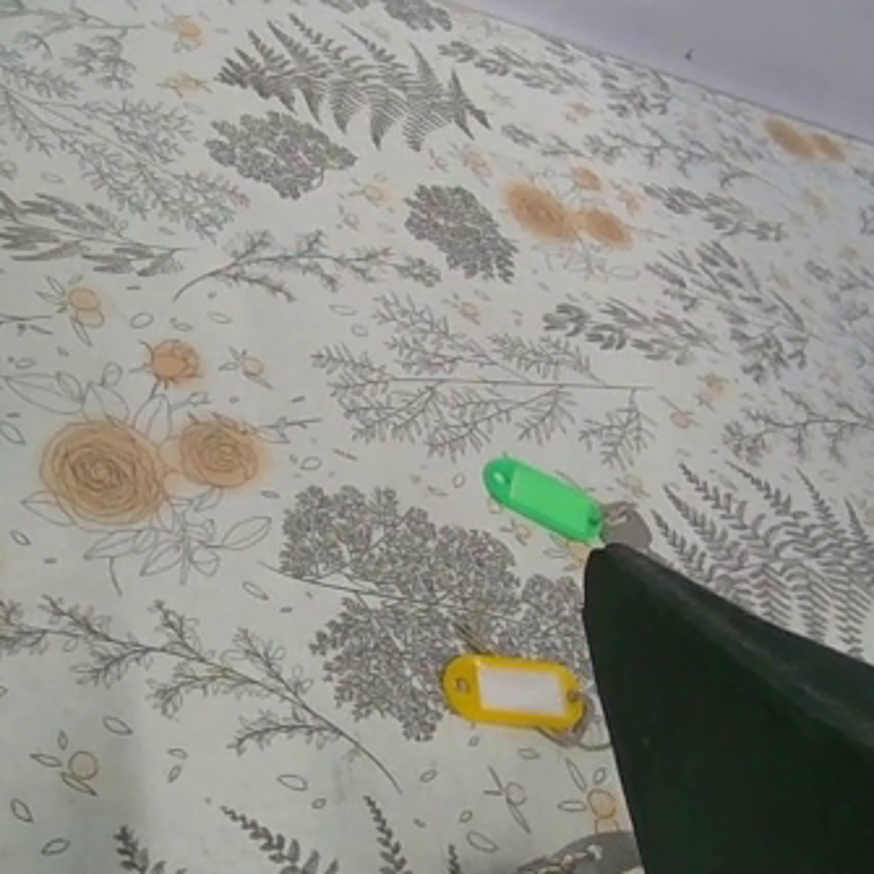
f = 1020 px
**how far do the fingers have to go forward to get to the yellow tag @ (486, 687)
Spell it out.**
Sixty-three millimetres.

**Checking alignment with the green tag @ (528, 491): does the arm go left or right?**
Right.

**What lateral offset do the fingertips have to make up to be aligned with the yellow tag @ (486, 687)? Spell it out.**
Right by sixty-three millimetres.

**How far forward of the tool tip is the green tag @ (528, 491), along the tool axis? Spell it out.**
One hundred forty-six millimetres.

